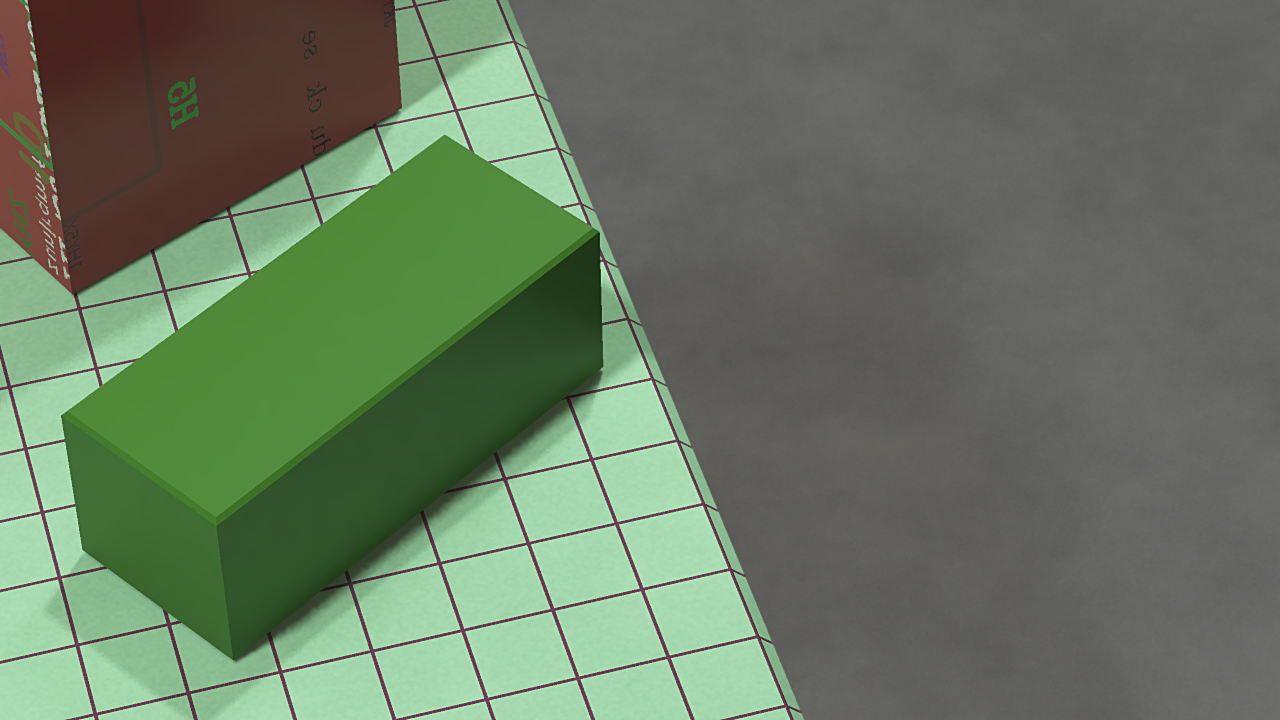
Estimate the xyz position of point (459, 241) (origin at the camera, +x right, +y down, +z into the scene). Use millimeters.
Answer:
(-24, -16, 578)

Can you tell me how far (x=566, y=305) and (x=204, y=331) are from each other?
0.165 ft

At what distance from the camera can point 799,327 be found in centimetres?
155.3

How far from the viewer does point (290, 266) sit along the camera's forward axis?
0.57m

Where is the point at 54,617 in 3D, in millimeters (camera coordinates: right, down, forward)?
(-78, 34, 569)

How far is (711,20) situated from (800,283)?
0.489ft

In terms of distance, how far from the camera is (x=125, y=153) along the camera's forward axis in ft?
1.97

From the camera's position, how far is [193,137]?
0.61 meters

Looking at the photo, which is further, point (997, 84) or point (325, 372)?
point (997, 84)

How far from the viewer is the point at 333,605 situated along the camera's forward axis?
1.869 ft

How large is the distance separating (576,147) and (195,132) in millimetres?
1015

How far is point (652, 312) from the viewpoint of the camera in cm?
156.0

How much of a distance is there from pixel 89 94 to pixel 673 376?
0.95m

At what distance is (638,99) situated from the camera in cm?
164.0

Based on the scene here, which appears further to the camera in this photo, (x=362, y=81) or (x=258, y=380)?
(x=362, y=81)

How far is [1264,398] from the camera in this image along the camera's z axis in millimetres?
1526

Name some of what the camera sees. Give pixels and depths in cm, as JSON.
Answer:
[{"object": "block", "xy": [335, 394], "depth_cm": 55.8}]
